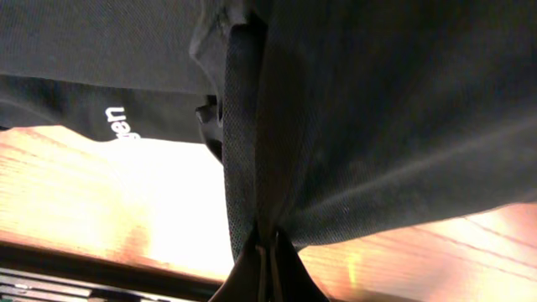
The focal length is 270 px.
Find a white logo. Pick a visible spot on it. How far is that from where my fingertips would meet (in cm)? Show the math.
Where the fingertips would meet: at (265, 249), depth ~ 9.5 cm
White logo: at (120, 126), depth ~ 14.5 cm
Ahead = object depth - fingertip depth = 14.5 - 9.5 = 5.0 cm
Right of the fingertips ~ -7.8 cm
Down from the fingertips ~ -4.7 cm
Straight-line distance = sqrt(ahead**2 + right**2 + down**2) = sqrt(5.0**2 + (-7.8)**2 + (-4.7)**2) = 10.4 cm
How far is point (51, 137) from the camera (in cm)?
17.4
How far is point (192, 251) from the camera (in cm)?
23.8
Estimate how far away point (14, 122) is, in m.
0.142
